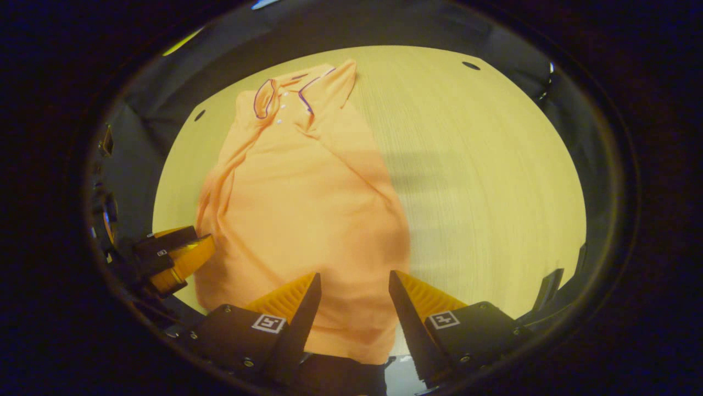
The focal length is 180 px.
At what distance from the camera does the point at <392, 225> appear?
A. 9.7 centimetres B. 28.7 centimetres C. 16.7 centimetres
C
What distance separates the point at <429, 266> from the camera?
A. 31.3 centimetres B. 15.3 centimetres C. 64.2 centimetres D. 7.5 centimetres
B
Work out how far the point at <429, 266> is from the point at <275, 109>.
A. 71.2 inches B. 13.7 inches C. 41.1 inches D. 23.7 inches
B
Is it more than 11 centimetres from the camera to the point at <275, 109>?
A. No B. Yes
B
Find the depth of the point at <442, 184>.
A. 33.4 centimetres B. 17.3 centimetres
B
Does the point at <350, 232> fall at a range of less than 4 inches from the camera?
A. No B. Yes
A
